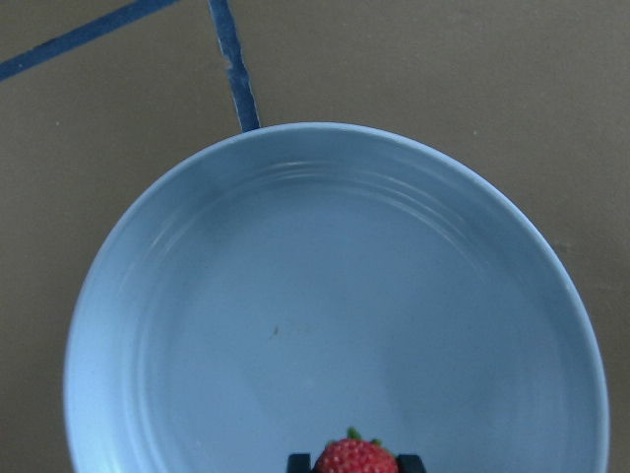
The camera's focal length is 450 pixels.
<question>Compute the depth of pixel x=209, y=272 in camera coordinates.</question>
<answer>It's 0.200 m away.</answer>
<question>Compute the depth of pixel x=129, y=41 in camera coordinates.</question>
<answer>It's 0.224 m away.</answer>
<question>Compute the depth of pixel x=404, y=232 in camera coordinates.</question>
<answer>It's 0.180 m away.</answer>
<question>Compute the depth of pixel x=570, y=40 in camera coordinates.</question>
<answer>It's 0.176 m away.</answer>
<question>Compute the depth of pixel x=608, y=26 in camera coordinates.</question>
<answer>It's 0.174 m away.</answer>
